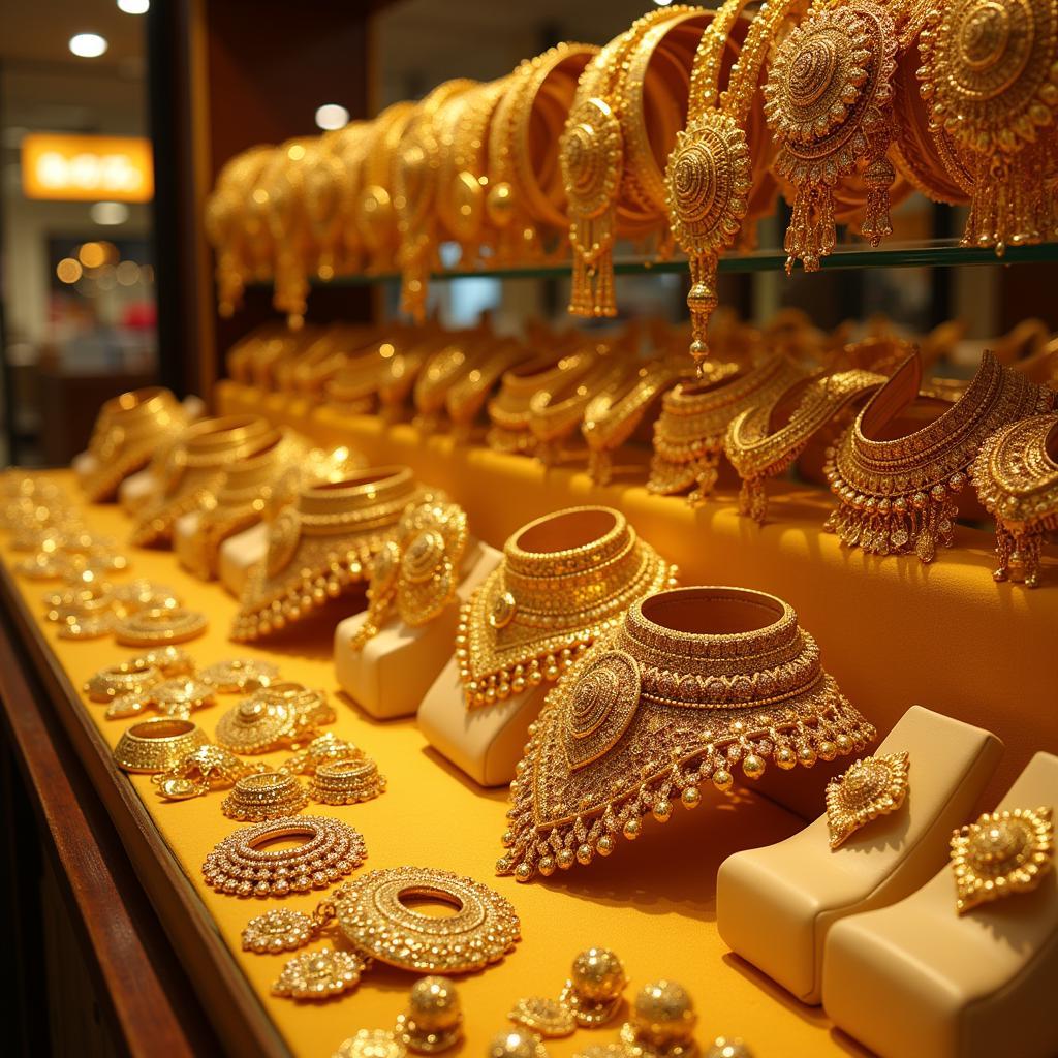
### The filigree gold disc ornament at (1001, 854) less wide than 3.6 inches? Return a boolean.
true

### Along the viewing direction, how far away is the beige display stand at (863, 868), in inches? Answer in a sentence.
Measured from the camera, the beige display stand at (863, 868) is 40.4 inches away.

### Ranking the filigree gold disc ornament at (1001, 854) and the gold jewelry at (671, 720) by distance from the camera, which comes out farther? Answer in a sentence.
Between the gold jewelry at (671, 720) and the filigree gold disc ornament at (1001, 854), the one that lies farther from the camera is the gold jewelry.

